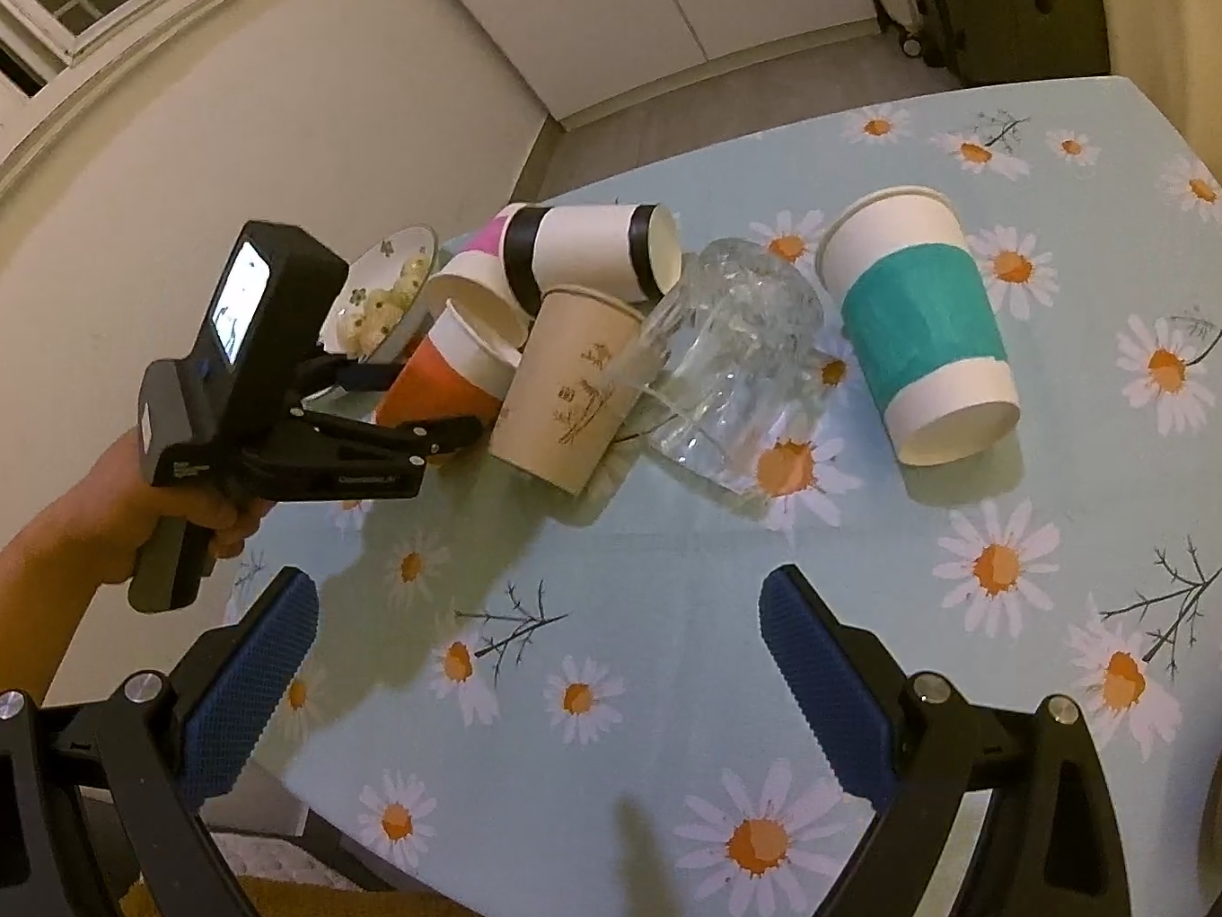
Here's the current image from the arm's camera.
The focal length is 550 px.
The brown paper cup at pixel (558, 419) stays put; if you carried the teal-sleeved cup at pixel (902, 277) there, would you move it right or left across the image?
left
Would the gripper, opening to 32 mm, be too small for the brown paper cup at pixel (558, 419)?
yes
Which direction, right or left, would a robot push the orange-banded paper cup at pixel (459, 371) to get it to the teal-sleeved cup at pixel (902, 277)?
right
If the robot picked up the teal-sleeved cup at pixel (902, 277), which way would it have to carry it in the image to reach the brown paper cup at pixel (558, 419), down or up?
down
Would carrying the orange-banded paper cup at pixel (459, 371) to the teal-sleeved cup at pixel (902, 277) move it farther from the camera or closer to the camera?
closer
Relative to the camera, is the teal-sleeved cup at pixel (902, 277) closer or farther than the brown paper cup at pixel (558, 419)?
closer
